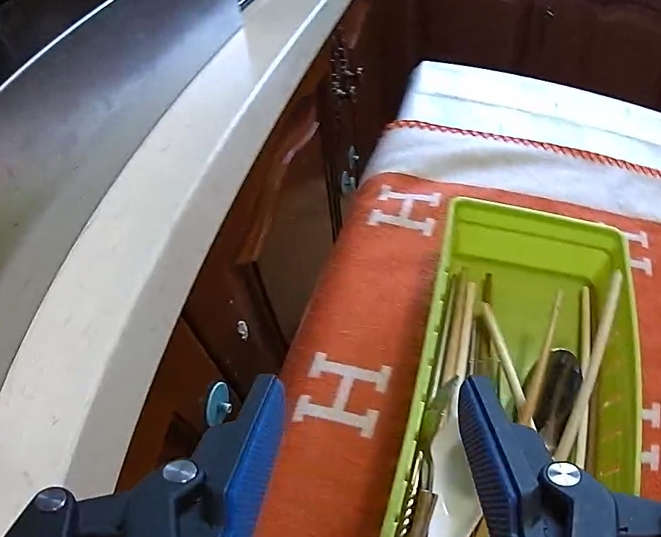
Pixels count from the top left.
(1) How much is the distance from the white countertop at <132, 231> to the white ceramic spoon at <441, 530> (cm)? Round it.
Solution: 20
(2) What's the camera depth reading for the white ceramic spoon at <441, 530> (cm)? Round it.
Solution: 18
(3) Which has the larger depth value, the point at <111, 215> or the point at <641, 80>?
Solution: point at <641, 80>
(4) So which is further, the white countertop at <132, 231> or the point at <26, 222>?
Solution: white countertop at <132, 231>
